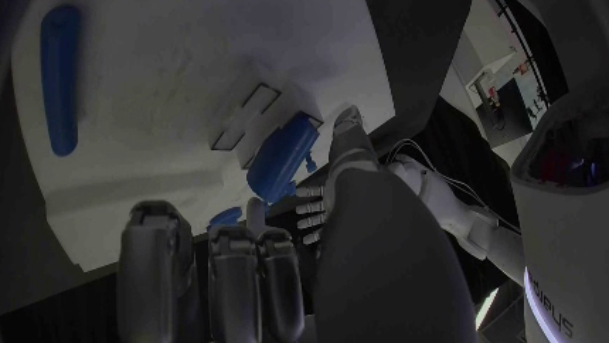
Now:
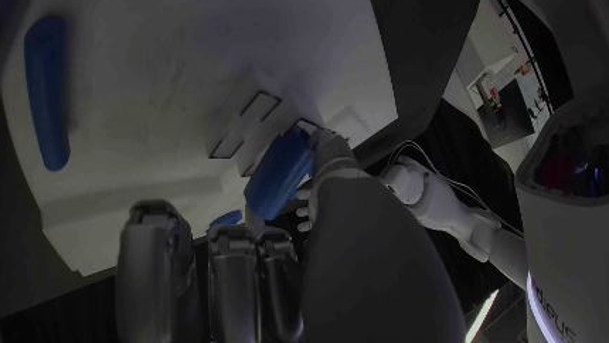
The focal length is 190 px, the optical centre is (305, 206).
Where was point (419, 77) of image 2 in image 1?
[416, 74]
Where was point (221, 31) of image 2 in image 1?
[225, 26]
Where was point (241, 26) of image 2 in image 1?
[244, 21]
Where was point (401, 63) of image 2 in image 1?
[397, 59]
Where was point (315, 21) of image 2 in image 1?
[313, 18]
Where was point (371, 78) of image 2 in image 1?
[368, 74]
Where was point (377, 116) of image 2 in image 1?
[375, 113]
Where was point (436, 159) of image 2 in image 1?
[435, 157]
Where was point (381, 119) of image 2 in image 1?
[379, 116]
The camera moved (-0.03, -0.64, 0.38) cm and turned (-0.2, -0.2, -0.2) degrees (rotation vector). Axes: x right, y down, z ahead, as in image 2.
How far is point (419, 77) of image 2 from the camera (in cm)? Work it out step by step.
Match in image 1: (416, 74)
Lens distortion: too large to triangulate
Depth ≈ 19.2 cm
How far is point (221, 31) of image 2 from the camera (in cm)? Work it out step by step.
Match in image 1: (225, 26)
Lens distortion: too large to triangulate
Depth ≈ 6.1 cm
